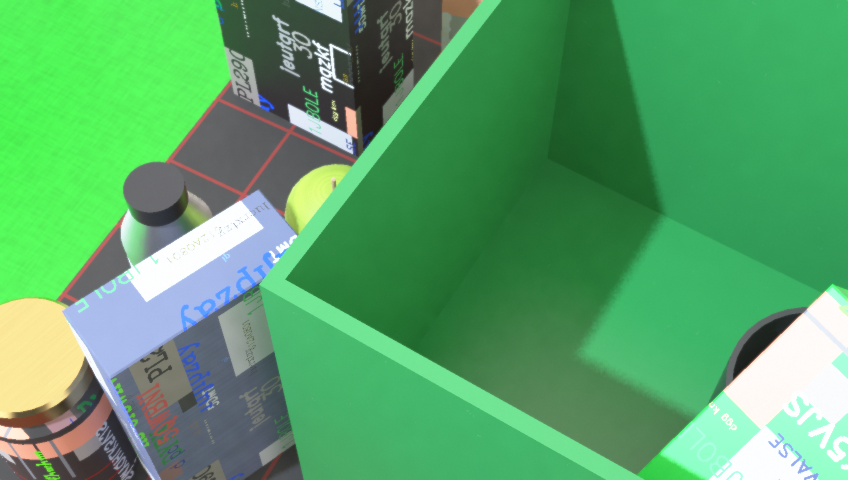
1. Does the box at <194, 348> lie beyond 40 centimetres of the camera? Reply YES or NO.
YES
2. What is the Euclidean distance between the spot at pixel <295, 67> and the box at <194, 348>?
25.2 centimetres
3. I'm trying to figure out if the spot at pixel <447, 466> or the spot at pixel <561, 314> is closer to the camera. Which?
The spot at pixel <447, 466>
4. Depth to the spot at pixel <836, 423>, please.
47.8 centimetres
